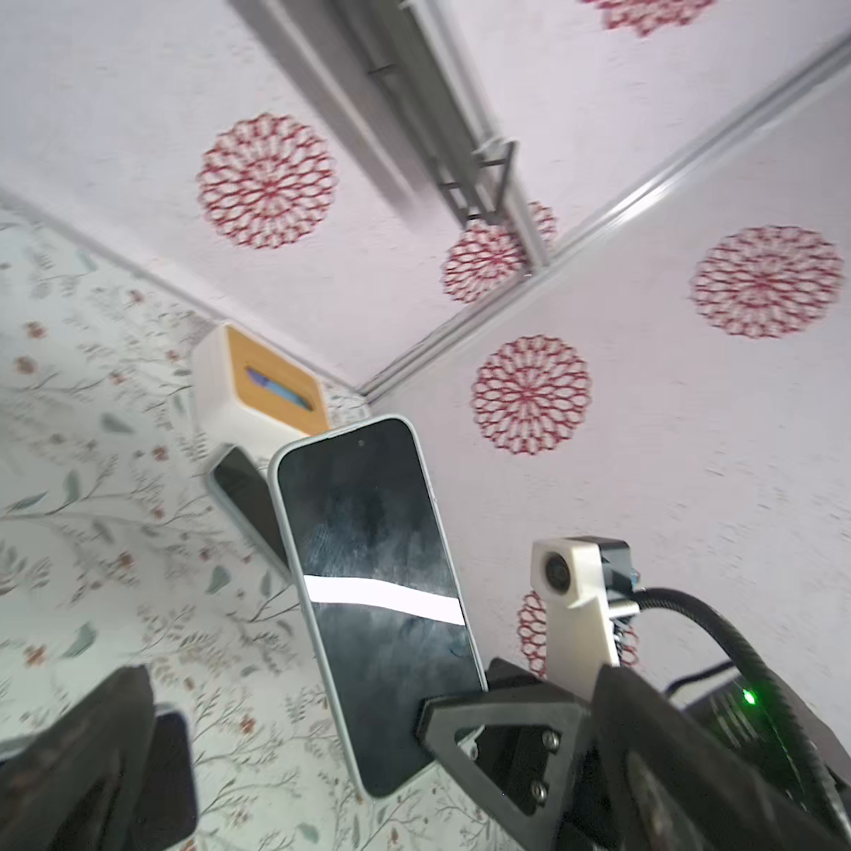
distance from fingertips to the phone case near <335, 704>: 110 millimeters
